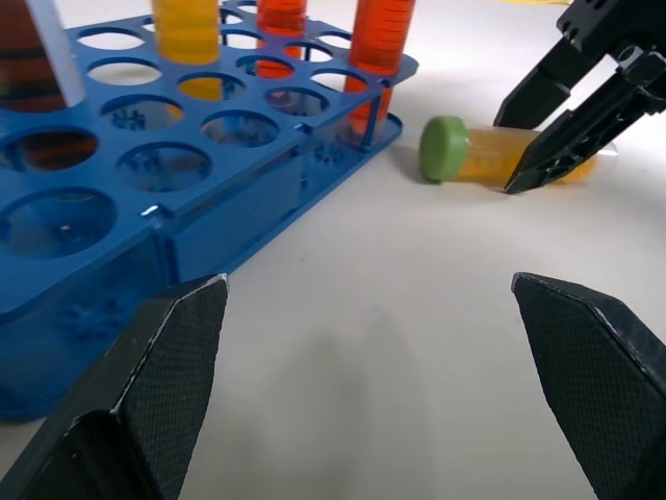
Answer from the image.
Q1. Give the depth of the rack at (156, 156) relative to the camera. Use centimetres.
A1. Roughly 14.2 centimetres.

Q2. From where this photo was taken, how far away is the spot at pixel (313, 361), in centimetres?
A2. Around 14.0 centimetres.

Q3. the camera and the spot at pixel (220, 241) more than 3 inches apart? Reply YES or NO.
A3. YES

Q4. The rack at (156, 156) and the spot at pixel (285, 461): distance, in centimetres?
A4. It comes to 10.7 centimetres.

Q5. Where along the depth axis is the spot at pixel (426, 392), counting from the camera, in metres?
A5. About 0.138 metres.

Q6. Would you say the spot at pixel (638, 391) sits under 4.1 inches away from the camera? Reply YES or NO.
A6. YES

